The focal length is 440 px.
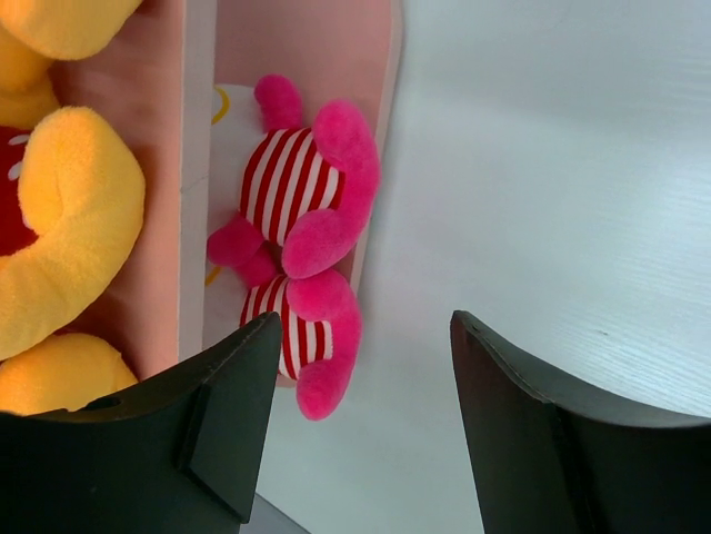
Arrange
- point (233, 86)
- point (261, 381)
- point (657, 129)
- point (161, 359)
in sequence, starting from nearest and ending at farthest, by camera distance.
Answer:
1. point (261, 381)
2. point (161, 359)
3. point (657, 129)
4. point (233, 86)

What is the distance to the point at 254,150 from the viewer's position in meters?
0.29

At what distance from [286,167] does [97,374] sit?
162 mm

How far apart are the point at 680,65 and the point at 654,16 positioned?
3.0 centimetres

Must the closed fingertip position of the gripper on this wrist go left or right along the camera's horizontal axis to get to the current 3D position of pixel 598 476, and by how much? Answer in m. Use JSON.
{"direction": "right", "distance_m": 0.030}

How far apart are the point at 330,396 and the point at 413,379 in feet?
0.31

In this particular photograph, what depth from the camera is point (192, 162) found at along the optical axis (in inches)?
7.26

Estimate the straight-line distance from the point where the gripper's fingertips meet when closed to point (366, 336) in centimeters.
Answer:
24.3

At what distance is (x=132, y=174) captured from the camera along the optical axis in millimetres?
173

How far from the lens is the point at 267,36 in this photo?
1.112 ft

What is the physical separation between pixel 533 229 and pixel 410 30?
16.5cm

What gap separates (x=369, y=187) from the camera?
0.29m

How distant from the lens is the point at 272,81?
0.964 feet

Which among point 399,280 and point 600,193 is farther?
point 399,280

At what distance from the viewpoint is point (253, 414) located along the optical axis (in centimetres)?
11.6

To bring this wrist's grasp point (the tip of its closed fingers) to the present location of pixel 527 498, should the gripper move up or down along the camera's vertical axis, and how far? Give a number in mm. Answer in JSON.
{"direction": "down", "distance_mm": 23}

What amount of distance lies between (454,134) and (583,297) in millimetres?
142

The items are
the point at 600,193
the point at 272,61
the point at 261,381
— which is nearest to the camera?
the point at 261,381

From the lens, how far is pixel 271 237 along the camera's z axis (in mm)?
300

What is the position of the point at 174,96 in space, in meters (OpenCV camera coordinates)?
(-0.074, -0.068, 0.171)

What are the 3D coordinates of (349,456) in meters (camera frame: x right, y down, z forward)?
(-0.012, 0.189, 0.433)

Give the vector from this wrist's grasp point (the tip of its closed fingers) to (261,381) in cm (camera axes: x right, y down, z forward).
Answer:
(-2.9, 1.3, -2.6)

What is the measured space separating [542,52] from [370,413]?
0.32m

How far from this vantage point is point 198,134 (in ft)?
0.60

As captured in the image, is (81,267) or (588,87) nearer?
(81,267)

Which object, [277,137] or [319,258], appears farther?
[277,137]

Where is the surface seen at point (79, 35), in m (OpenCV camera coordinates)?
(-0.083, -0.069, 0.127)
